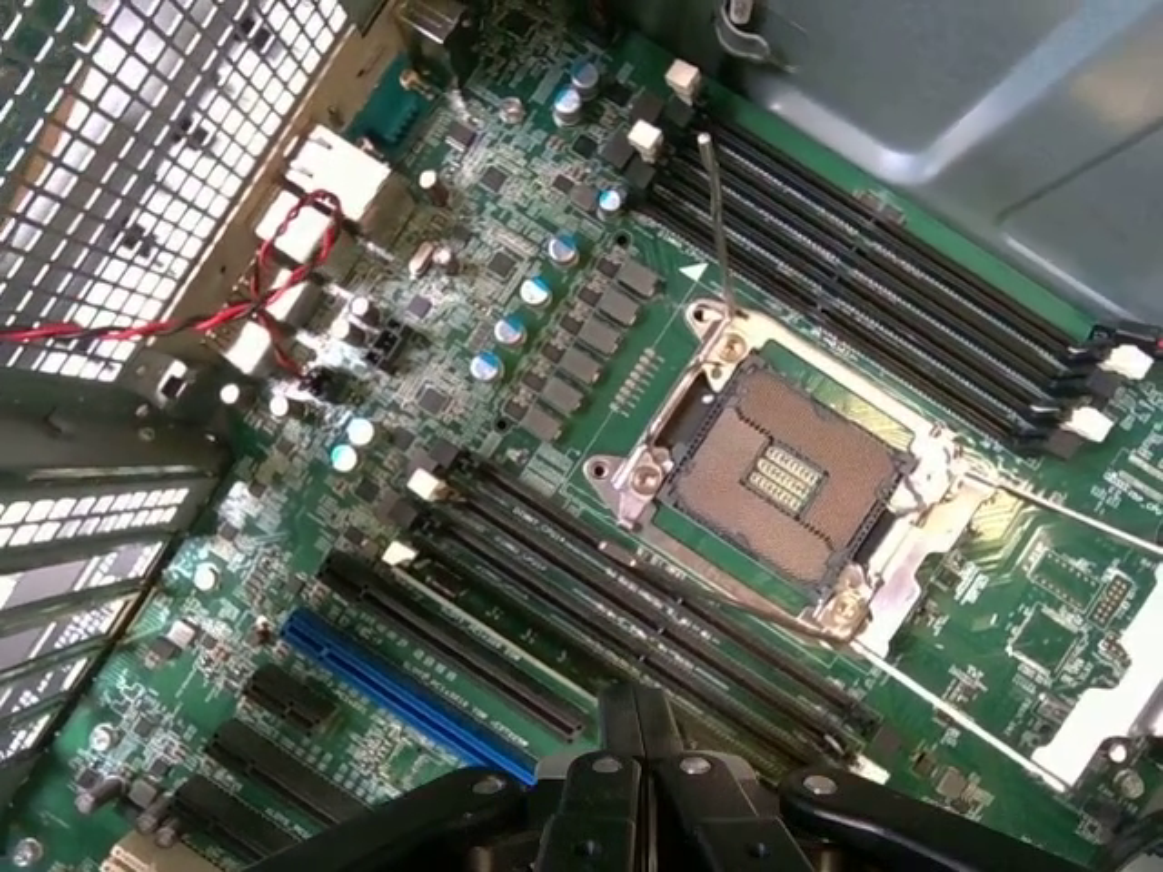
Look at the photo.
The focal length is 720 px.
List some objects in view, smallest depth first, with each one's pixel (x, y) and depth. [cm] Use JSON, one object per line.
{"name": "black memory slot", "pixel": [204, 807], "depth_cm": 20.6}
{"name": "black memory slot", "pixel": [235, 745], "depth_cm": 20.6}
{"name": "blue expansion slot", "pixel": [308, 634], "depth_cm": 20.7}
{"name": "black expansion slot", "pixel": [271, 687], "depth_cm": 20.7}
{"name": "black memory slot", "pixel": [347, 576], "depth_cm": 20.7}
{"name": "black memory slot", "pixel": [1025, 398], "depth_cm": 20.8}
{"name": "black memory slot", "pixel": [940, 273], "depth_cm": 20.9}
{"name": "black memory slot", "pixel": [956, 393], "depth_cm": 20.9}
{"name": "black memory slot", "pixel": [978, 340], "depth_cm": 20.9}
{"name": "black memory slot", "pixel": [595, 636], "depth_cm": 21.0}
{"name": "black memory slot", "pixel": [589, 614], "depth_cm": 21.1}
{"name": "black memory slot", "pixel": [953, 298], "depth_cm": 21.3}
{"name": "metal CPU socket", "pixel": [782, 476], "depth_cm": 21.4}
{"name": "black memory slot", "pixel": [607, 578], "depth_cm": 21.5}
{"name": "green motherboard", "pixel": [547, 335], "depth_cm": 21.7}

